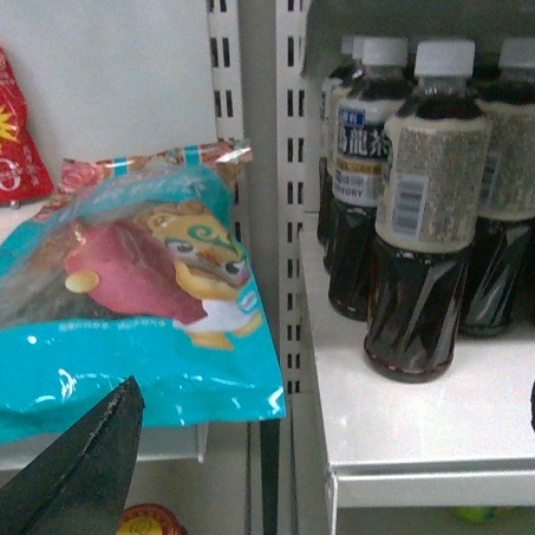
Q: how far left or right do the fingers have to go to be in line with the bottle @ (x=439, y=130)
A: Should be 7.0 centimeters to the right.
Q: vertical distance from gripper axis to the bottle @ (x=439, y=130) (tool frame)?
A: You need 1.9 centimeters up.
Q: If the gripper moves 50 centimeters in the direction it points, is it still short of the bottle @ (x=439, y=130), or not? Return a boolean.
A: false
